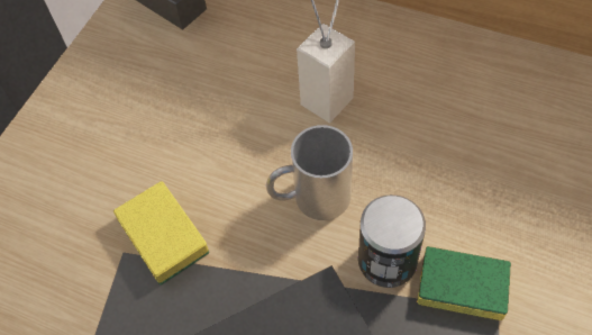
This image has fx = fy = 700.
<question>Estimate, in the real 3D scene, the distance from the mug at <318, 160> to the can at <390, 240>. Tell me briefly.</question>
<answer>Around 18.7 centimetres.</answer>
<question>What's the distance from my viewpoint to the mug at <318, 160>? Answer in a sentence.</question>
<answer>Its depth is about 92.8 centimetres.</answer>
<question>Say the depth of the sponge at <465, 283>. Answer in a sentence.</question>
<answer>It's about 83.9 centimetres away.</answer>
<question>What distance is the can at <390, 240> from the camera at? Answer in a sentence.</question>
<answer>That's 78.3 centimetres.</answer>
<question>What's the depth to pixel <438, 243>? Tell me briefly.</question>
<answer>Looks like 89.7 centimetres.</answer>
